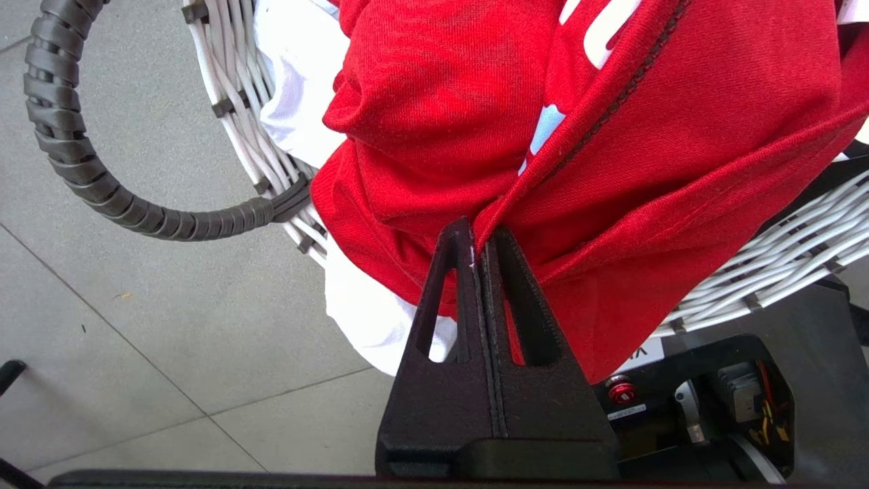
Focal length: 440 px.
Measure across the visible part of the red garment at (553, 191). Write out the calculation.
Real size ~ 18.0 cm
Edges: (312, 191), (800, 191)
Size in the image = 800 - 312 = 488 px
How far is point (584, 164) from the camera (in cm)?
11.4
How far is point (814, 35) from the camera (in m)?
0.112
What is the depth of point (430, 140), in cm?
11.7
